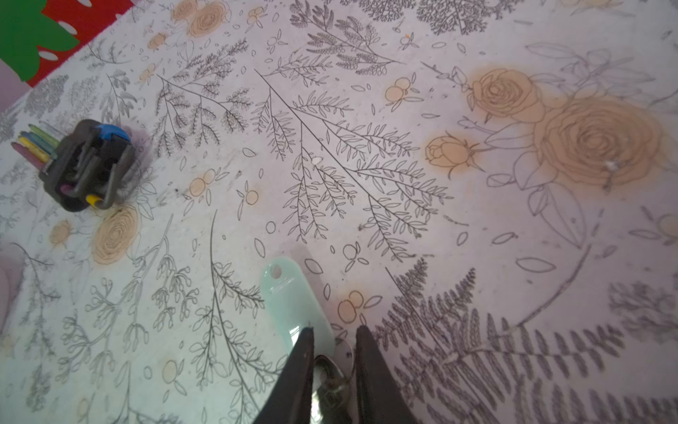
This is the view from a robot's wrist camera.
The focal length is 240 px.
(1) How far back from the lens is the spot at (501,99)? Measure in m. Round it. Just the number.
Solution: 0.12
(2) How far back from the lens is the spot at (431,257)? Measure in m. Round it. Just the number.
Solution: 0.10
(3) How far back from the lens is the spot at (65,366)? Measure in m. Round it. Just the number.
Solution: 0.14
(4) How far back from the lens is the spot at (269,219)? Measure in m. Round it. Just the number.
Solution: 0.13
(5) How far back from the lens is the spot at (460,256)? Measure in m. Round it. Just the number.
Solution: 0.10
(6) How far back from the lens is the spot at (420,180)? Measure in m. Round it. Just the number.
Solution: 0.11
